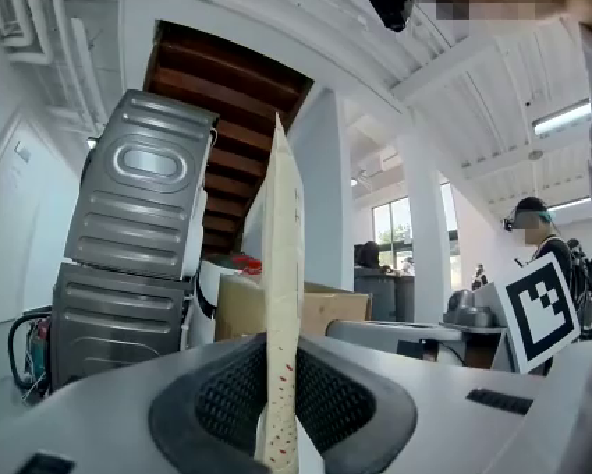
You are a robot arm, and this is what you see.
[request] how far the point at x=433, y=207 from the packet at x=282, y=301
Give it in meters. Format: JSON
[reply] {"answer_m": 1.89}
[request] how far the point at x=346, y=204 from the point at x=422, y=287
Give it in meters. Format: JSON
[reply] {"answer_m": 0.97}
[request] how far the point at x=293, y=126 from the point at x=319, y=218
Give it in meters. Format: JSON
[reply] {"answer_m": 0.99}
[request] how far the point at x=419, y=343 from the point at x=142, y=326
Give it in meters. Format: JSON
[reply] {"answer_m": 0.88}
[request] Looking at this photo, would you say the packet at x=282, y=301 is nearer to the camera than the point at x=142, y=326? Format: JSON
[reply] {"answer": true}
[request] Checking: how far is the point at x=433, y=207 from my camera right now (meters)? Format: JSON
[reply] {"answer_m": 1.58}
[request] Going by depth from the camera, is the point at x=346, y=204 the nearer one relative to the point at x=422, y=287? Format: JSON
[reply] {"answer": true}
